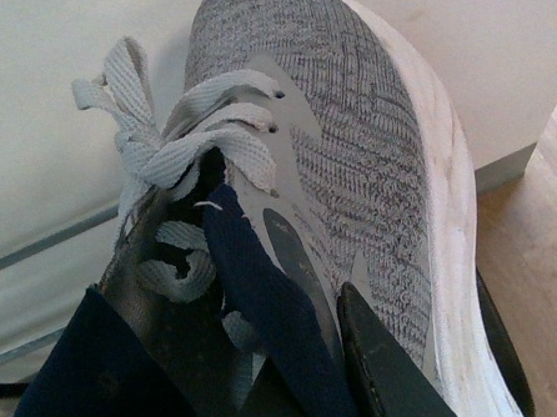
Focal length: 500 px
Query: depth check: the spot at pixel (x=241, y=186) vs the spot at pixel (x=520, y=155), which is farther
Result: I'd go with the spot at pixel (x=520, y=155).
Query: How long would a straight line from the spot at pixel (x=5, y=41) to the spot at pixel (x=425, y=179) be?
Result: It's about 8.5 inches.
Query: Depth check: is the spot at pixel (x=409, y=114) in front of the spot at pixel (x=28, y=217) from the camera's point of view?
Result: Yep
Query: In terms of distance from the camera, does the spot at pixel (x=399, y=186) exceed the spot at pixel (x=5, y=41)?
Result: Nope
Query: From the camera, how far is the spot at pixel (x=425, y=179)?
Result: The camera is 5.1 inches from the spot at pixel (x=425, y=179).
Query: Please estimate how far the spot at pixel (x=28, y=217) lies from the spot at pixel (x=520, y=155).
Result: Best guess: 21.5 inches.
